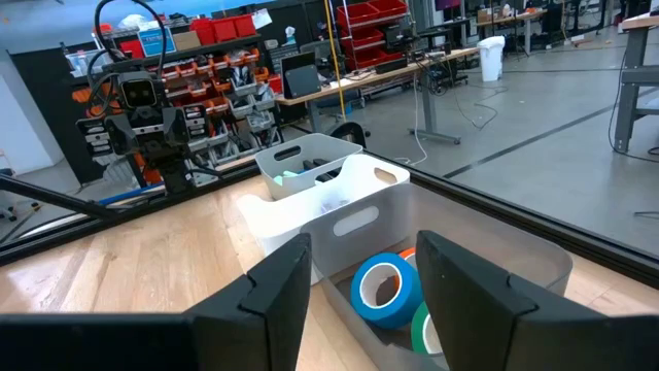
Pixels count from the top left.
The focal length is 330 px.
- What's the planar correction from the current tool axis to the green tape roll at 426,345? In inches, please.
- 2.3 inches to the right, then 5.2 inches down
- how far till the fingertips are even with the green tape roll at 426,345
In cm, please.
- around 8.4 centimeters
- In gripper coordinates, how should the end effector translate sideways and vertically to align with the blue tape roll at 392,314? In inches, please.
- 1.6 inches to the right, then 5.4 inches down
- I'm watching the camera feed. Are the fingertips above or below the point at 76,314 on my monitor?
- above
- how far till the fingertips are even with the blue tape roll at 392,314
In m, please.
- around 0.121 meters
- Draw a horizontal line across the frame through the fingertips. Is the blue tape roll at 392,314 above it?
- no
